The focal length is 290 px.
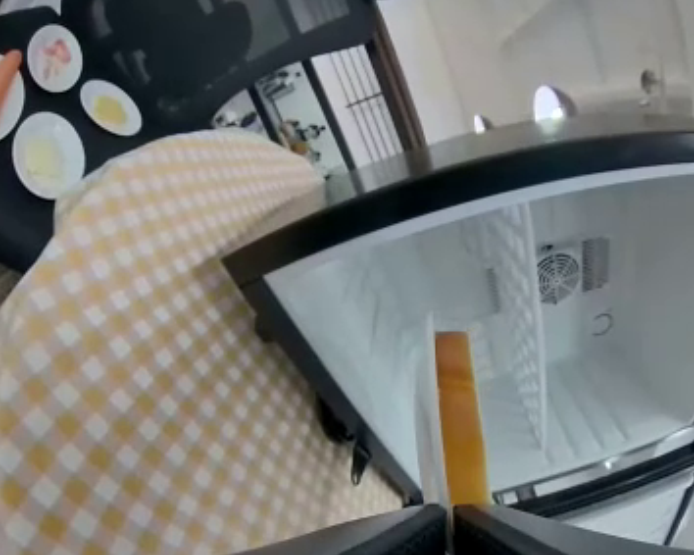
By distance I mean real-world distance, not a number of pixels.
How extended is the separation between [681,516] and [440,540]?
0.600 meters

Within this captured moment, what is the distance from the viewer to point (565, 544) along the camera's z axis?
0.041m

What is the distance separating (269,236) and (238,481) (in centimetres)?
15.5

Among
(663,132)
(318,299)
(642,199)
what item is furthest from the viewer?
(642,199)

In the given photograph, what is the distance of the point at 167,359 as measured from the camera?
0.175 m

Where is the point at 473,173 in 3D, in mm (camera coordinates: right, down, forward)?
(64, -59, 153)

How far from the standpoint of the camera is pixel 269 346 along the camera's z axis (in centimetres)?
26.9

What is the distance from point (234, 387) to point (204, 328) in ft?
0.151

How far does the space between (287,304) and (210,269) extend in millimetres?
82

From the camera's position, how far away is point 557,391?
367 mm

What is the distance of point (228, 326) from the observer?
235 millimetres

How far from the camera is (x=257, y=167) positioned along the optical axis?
14.81 inches

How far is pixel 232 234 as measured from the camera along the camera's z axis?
0.287 meters

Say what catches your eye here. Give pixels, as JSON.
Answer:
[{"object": "bread", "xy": [455, 422]}]

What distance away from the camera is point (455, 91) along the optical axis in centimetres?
437.8

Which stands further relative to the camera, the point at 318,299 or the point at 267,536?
the point at 318,299

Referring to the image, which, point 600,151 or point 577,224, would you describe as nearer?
point 600,151

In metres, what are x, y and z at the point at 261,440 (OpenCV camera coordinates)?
(-0.070, 0.116, 0.206)
